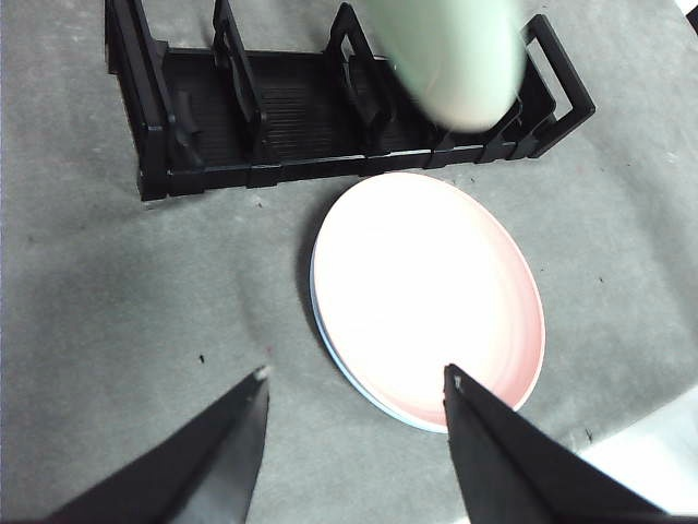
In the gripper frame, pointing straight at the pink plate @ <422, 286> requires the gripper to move down.
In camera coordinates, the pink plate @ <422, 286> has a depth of 16 in.
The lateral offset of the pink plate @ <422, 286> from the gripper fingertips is 2 in to the right.
